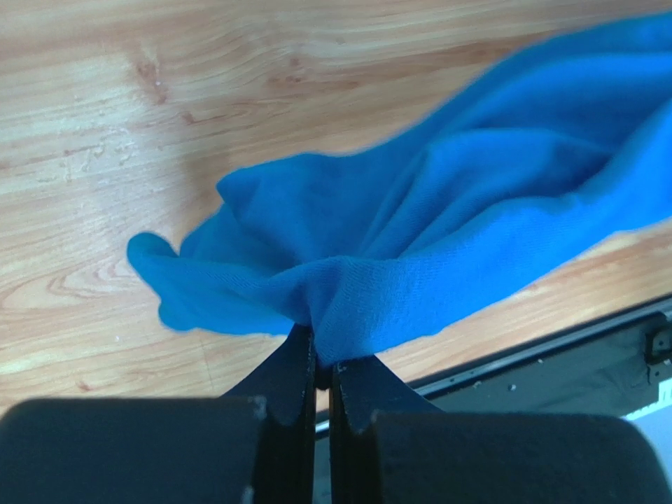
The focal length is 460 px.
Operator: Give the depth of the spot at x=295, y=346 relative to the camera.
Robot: 105 mm.
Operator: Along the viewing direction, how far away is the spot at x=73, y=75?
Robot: 265 mm.
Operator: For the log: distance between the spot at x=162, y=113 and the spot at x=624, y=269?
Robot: 442 mm.
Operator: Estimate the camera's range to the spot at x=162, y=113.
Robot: 286 mm.
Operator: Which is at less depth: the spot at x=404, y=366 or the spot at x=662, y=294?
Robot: The spot at x=404, y=366.
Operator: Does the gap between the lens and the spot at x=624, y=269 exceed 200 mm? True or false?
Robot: True.
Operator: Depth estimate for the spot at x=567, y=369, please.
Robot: 470 mm.
